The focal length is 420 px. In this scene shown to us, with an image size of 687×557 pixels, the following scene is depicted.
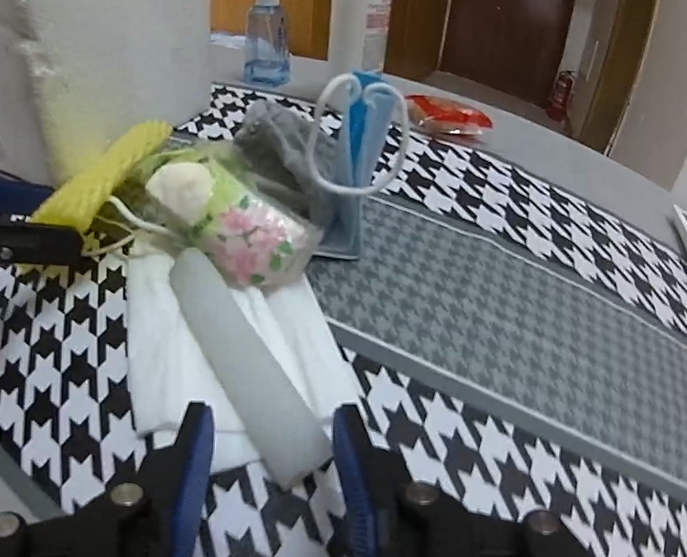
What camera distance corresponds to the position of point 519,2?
9.029 ft

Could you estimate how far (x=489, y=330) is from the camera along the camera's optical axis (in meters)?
0.191

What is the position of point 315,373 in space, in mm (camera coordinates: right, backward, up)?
(-10, -152, -35)

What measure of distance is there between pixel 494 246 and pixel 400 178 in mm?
82

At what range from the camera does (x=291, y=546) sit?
4.40 inches

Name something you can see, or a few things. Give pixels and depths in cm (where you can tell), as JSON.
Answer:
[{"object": "net", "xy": [106, 169]}, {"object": "spray bottle", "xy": [267, 37], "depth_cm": 37.0}, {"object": "flowered tissue pack", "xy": [250, 237], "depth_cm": 16.2}, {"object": "houndstooth table mat", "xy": [511, 319], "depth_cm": 19.9}, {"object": "pale foam strip", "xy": [243, 347], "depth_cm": 14.4}]

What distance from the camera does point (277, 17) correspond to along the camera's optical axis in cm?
35.8

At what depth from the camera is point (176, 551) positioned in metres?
0.060

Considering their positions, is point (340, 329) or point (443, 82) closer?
point (340, 329)

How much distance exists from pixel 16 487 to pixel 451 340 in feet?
0.615

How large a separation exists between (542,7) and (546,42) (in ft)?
1.049

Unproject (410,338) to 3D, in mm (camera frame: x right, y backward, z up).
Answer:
(30, -181, -26)

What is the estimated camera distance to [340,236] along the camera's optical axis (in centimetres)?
20.9

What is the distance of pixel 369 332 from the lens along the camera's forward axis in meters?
0.180

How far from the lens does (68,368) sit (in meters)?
0.142

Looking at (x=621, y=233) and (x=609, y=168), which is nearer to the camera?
(x=621, y=233)

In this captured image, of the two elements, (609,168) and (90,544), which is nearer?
(90,544)

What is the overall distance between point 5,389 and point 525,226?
1.002 ft
